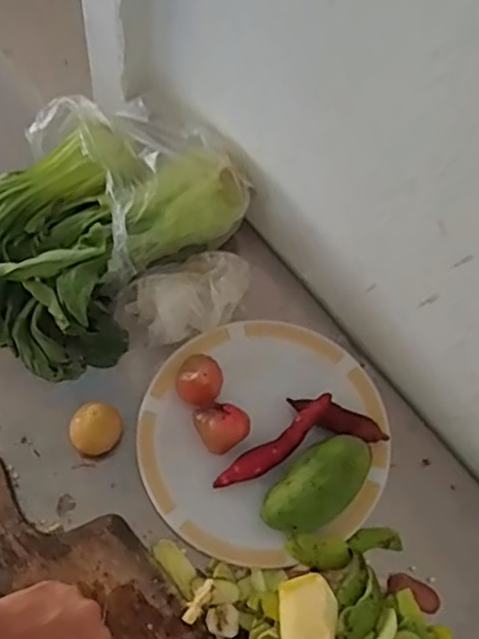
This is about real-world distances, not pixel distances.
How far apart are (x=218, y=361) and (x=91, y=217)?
0.564 ft

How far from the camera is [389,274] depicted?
559mm

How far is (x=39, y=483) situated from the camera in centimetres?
56.9

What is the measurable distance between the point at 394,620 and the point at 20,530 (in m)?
0.321

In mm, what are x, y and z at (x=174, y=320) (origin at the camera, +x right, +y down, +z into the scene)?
(-59, 2, 598)

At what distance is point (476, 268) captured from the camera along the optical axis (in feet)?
1.564

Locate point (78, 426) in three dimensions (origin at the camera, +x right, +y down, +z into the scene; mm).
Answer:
(-140, 92, 558)

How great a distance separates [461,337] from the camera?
52.5cm

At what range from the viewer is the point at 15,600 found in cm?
41.3

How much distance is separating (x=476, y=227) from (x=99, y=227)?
31.0 centimetres

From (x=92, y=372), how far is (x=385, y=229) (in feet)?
0.927

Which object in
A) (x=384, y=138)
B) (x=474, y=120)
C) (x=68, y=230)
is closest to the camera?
(x=474, y=120)

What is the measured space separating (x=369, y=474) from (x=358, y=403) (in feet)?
0.215

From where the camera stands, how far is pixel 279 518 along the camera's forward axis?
53.9 centimetres

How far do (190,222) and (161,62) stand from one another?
5.68 inches

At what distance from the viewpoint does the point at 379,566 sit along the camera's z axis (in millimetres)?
562

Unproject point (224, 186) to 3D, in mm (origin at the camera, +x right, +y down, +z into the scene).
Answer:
(-15, -112, 615)

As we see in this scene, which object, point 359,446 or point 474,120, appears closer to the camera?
point 474,120

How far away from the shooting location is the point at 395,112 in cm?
46.6

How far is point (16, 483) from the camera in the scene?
0.564 metres

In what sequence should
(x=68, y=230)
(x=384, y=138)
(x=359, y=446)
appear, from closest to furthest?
(x=384, y=138)
(x=359, y=446)
(x=68, y=230)

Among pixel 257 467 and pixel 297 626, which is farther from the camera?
pixel 257 467
